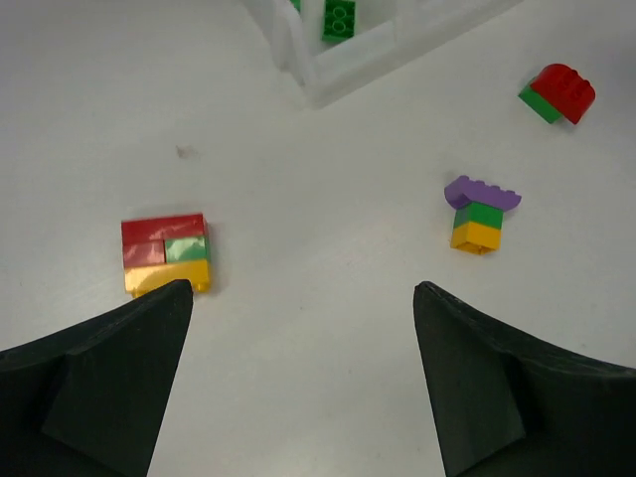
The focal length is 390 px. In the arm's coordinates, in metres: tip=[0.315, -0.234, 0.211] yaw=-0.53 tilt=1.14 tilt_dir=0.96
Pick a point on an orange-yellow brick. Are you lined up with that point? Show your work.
Orange-yellow brick: at (473, 238)
Spot straight below the gripper: (269, 318)
Error right in the image ≈ 0.174 m
Error up in the image ≈ 0.072 m
Image right, in the arm's axes = (cos(yaw), sin(yaw)) = (cos(-0.53), sin(-0.53)) = (0.863, -0.506)
Image up, in the arm's axes = (-sin(yaw), cos(yaw)) = (0.506, 0.863)
Move = error right × image right + error up × image up = 0.174 × (0.863, -0.506) + 0.072 × (0.506, 0.863) = (0.187, -0.026) m
Goal = tip + move = (0.315, -0.234) + (0.187, -0.026) = (0.502, -0.260) m
Distance to move = √(0.187² + (-0.026)²) = 0.189 m
Lined up (within 0.02 m)? 0.189 ≥ 0.02, so no
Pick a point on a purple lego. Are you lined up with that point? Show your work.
Purple lego: at (464, 191)
Spot straight below the gripper: (269, 318)
Error right in the image ≈ 0.169 m
Error up in the image ≈ 0.115 m
Image right, in the arm's axes = (cos(yaw), sin(yaw)) = (cos(-0.53), sin(-0.53)) = (0.863, -0.506)
Image up, in the arm's axes = (-sin(yaw), cos(yaw)) = (0.506, 0.863)
Move = error right × image right + error up × image up = 0.169 × (0.863, -0.506) + 0.115 × (0.506, 0.863) = (0.204, 0.014) m
Goal = tip + move = (0.315, -0.234) + (0.204, 0.014) = (0.519, -0.220) m
Distance to move = √(0.204² + 0.014²) = 0.204 m
Lined up (within 0.02 m)? 0.204 ≥ 0.02, so no
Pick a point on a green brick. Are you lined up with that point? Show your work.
Green brick: at (478, 213)
Spot straight below the gripper: (269, 318)
Error right in the image ≈ 0.182 m
Error up in the image ≈ 0.095 m
Image right, in the arm's axes = (cos(yaw), sin(yaw)) = (cos(-0.53), sin(-0.53)) = (0.863, -0.506)
Image up, in the arm's axes = (-sin(yaw), cos(yaw)) = (0.506, 0.863)
Move = error right × image right + error up × image up = 0.182 × (0.863, -0.506) + 0.095 × (0.506, 0.863) = (0.205, -0.010) m
Goal = tip + move = (0.315, -0.234) + (0.205, -0.010) = (0.520, -0.244) m
Distance to move = √(0.205² + (-0.010)²) = 0.205 m
Lined up (within 0.02 m)? 0.205 ≥ 0.02, so no
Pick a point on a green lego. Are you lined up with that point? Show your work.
Green lego: at (339, 29)
Spot straight below the gripper: (269, 318)
Error right in the image ≈ 0.056 m
Error up in the image ≈ 0.281 m
Image right, in the arm's axes = (cos(yaw), sin(yaw)) = (cos(-0.53), sin(-0.53)) = (0.863, -0.506)
Image up, in the arm's axes = (-sin(yaw), cos(yaw)) = (0.506, 0.863)
Move = error right × image right + error up × image up = 0.056 × (0.863, -0.506) + 0.281 × (0.506, 0.863) = (0.191, 0.214) m
Goal = tip + move = (0.315, -0.234) + (0.191, 0.214) = (0.506, -0.020) m
Distance to move = √(0.191² + 0.214²) = 0.287 m
Lined up (within 0.02 m)? 0.287 ≥ 0.02, so no
